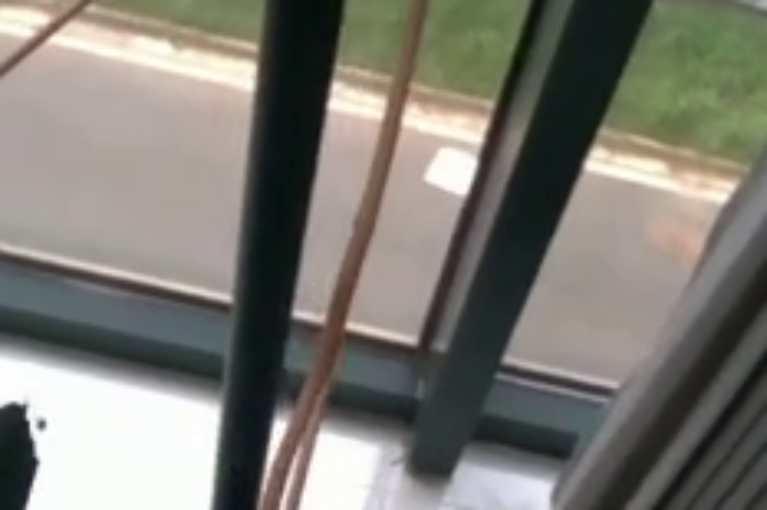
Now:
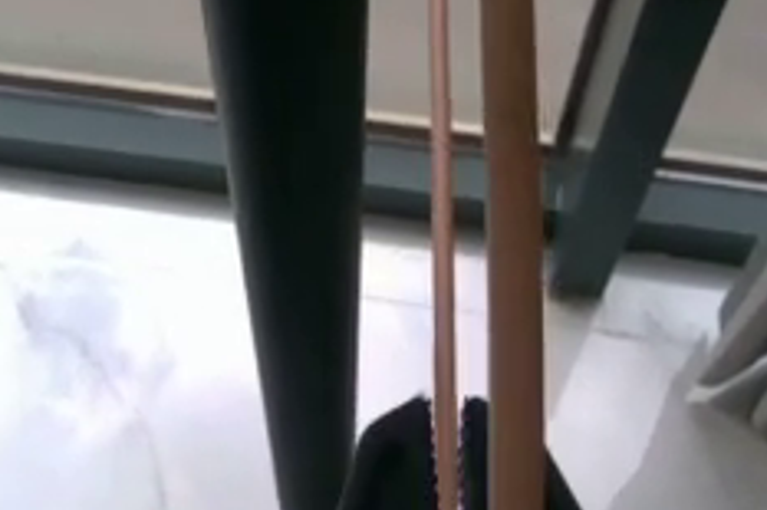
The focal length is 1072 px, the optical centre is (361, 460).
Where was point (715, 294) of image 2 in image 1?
[547, 482]
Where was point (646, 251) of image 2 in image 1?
[490, 441]
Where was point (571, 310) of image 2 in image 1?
[425, 484]
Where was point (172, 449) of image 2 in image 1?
out of view
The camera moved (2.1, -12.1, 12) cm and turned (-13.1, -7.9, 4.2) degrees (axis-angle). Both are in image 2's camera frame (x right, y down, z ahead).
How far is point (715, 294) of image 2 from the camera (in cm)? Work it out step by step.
In image 1: (547, 482)
Lens distortion: small
Corrected for the turn = (547, 482) rotated by (13.1, 7.9, -4.2) degrees = (703, 209)
Disparity in y = 209 − 294 = -85 px
Pixels from centre = 209 − 460 = -251 px
Depth = (focal length × move down − pixels from centre × move ahead) ÷ disparity = (1072 × (-12.1) − (-251) × 12) ÷ (-85) = (-12971.2 − (-3012)) ÷ (-85) = -9959.2 ÷ (-85) = 117.2 cm
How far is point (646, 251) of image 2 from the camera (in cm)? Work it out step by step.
In image 1: (490, 441)
Lens distortion: small
Corrected for the turn = (490, 441) rotated by (13.1, 7.9, -4.2) degrees = (640, 170)
Disparity in y = 170 − 251 = -81 px
Pixels from centre = 170 − 460 = -290 px
Depth = (focal length × move down − pixels from centre × move ahead) ÷ disparity = (1072 × (-12.1) − (-290) × 12) ÷ (-81) = (-12971.2 − (-3480)) ÷ (-81) = -9491.2 ÷ (-81) = 117.2 cm
